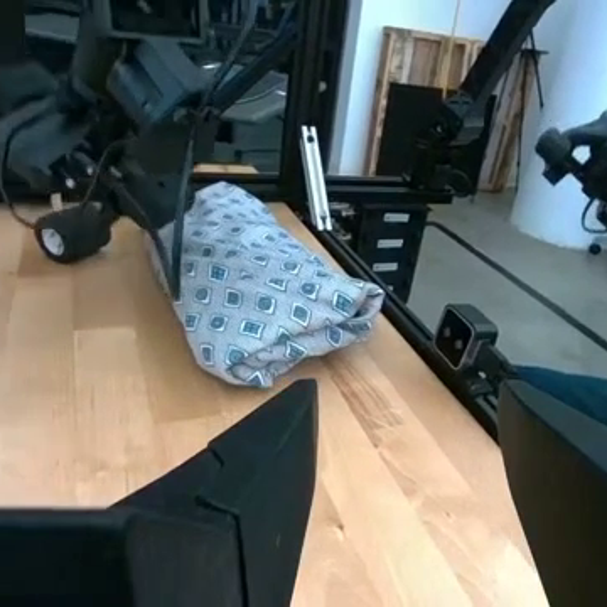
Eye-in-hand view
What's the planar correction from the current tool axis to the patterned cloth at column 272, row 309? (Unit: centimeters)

left: 7.8 centimetres, down: 9.6 centimetres

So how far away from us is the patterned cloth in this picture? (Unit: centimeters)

44.3 centimetres

